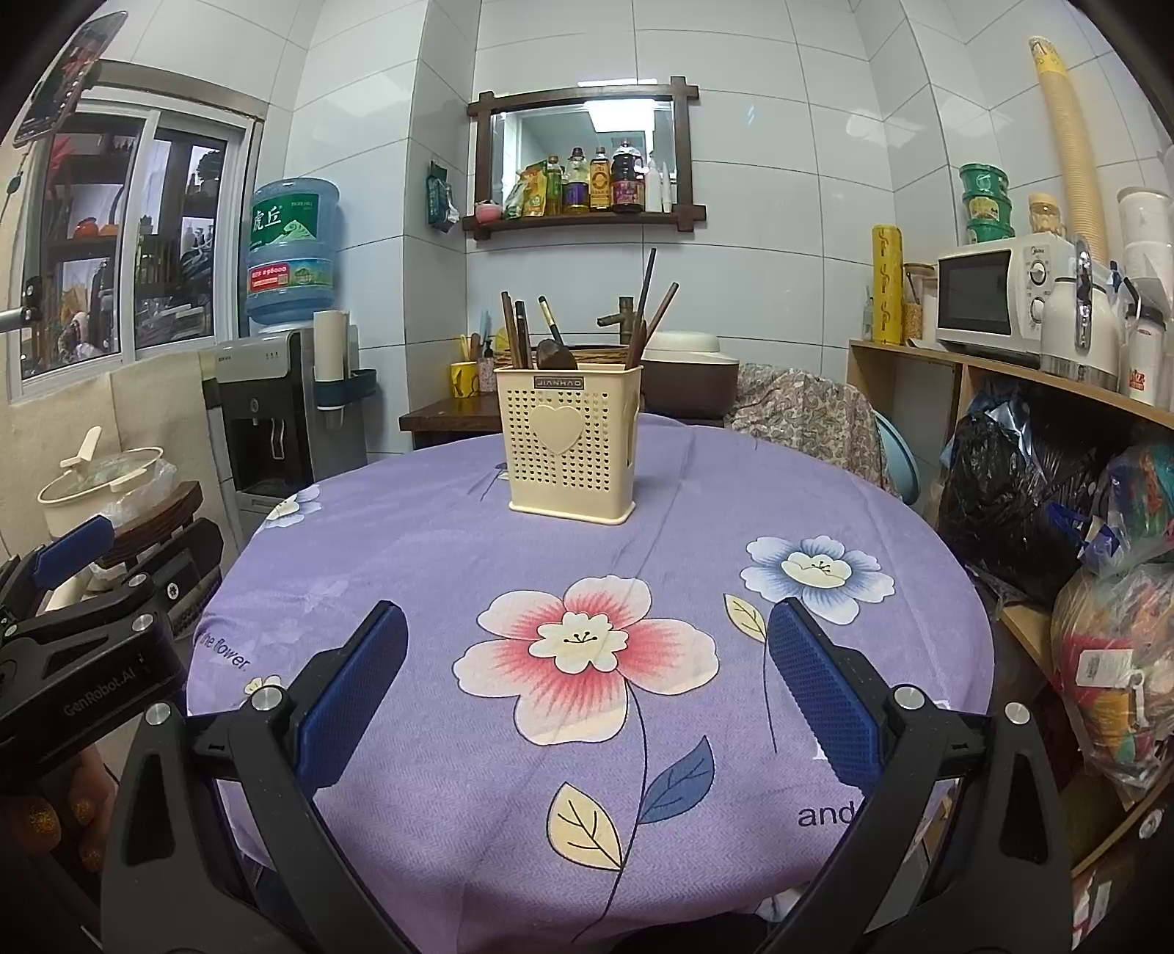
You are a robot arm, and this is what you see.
The cream perforated holder measures 135 millimetres across.
Depth comparison of the cloth at pixel (588, 756) and the cream perforated holder: the farther is the cream perforated holder.
